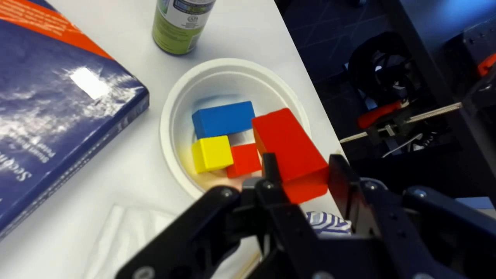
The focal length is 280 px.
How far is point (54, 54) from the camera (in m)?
0.234
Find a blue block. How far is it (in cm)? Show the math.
Pixel: (223, 120)
Edges: (193, 125), (254, 115)
Apparent size = sqrt((254 - 193)^2 + (125 - 115)^2) = 62 px
Actual size ≈ 6.4 cm
Depth = focal length * actual size / apparent size = 280 * 6.4 / 62 = 28.9 cm
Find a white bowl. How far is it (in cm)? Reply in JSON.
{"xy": [228, 80], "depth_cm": 29.1}
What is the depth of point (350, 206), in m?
0.134
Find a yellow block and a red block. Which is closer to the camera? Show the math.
Yellow block: at (212, 156), depth ≈ 26.6 cm
Red block: at (283, 140), depth ≈ 18.0 cm
Depths: 18.0 < 26.6
Closer to the camera: red block
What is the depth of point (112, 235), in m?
0.240
